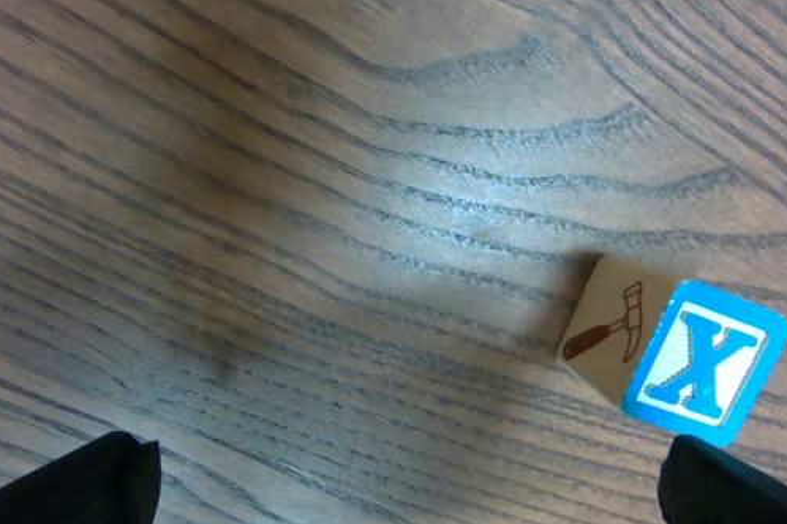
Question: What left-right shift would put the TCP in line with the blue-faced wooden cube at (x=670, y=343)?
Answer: My estimate is 5.8 centimeters to the right.

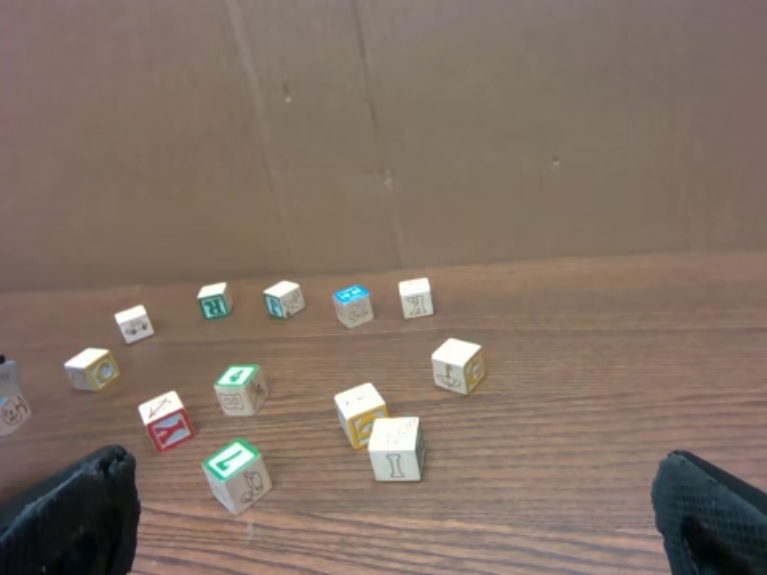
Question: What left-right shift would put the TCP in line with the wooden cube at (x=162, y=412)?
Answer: My estimate is 19.1 centimeters to the left.

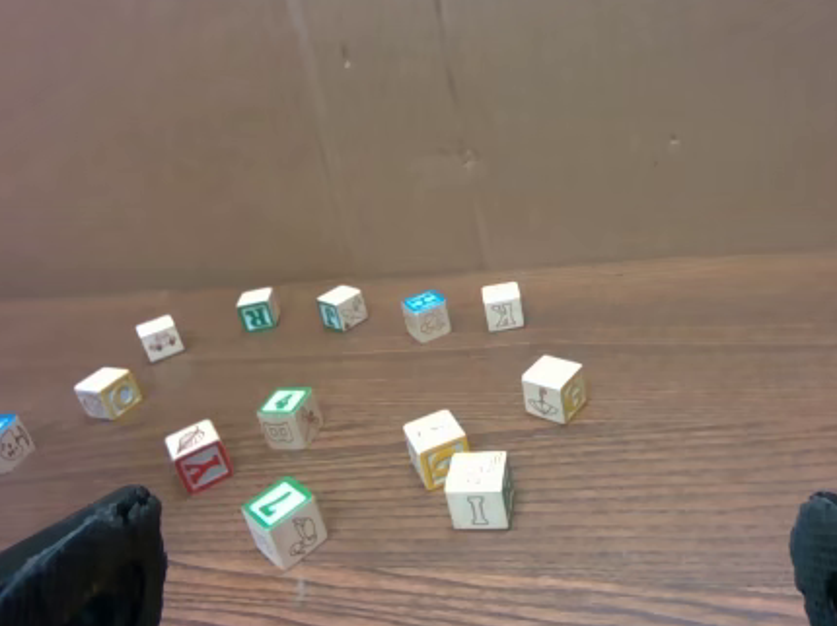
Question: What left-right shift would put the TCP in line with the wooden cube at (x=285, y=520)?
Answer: My estimate is 11.0 centimeters to the left.

